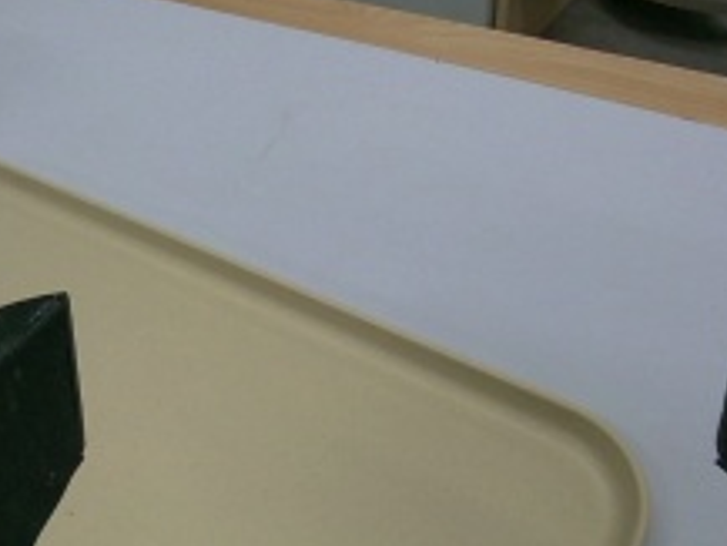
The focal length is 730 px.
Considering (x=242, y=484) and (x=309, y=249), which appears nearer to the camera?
(x=242, y=484)

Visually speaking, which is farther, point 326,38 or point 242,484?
point 326,38

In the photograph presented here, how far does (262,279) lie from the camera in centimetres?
29.9

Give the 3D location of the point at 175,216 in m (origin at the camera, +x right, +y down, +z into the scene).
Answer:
(-0.091, -0.027, 0.348)

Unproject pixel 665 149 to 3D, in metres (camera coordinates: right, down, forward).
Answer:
(0.153, -0.063, 0.377)

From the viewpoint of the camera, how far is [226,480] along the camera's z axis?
24.2 cm

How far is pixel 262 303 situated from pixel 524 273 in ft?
0.364

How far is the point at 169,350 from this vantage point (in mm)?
285

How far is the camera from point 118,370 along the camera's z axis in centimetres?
27.8

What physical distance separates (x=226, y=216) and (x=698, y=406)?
217 mm

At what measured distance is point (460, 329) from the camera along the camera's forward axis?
0.290 metres

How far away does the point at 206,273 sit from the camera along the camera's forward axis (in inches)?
12.26

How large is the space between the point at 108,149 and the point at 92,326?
5.42 inches

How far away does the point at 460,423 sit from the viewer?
0.256 meters

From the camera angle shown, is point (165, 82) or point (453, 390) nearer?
point (453, 390)

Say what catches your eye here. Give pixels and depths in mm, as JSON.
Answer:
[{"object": "tray", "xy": [430, 380], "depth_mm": 269}]

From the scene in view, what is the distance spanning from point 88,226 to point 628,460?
0.253 meters

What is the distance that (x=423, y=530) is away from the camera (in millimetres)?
227
